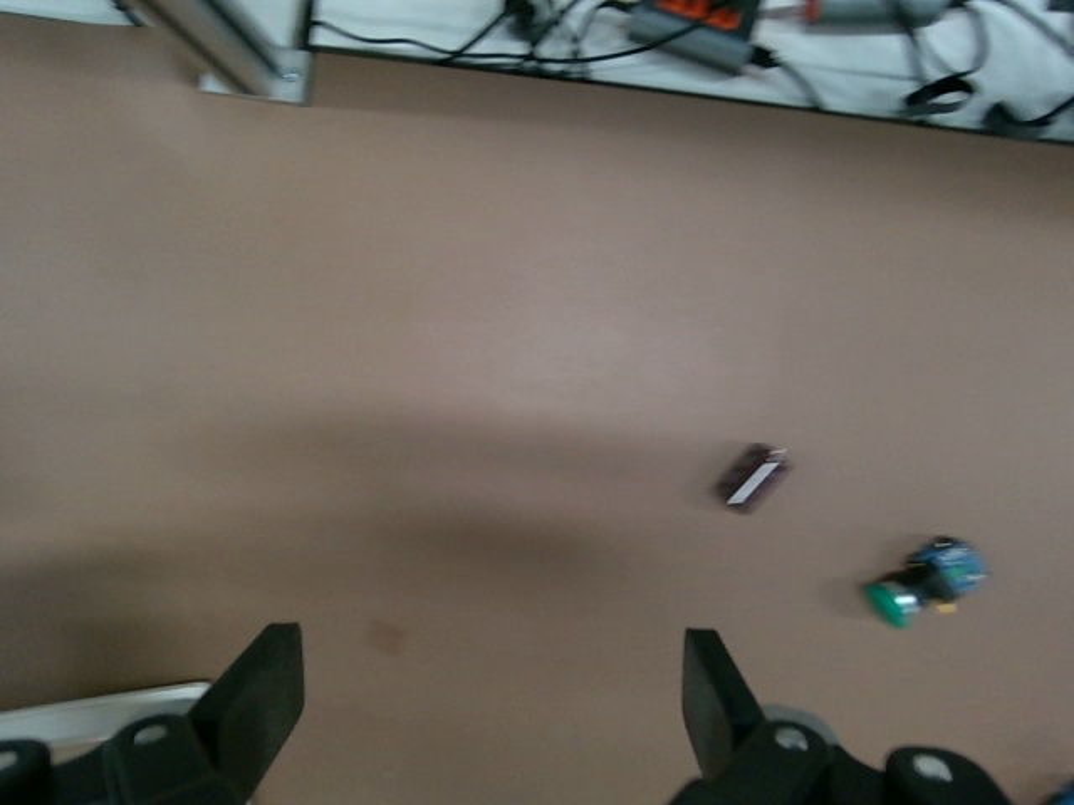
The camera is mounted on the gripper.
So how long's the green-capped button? 8.6cm
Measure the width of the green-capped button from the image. 4.7cm
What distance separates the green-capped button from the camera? 48.6cm
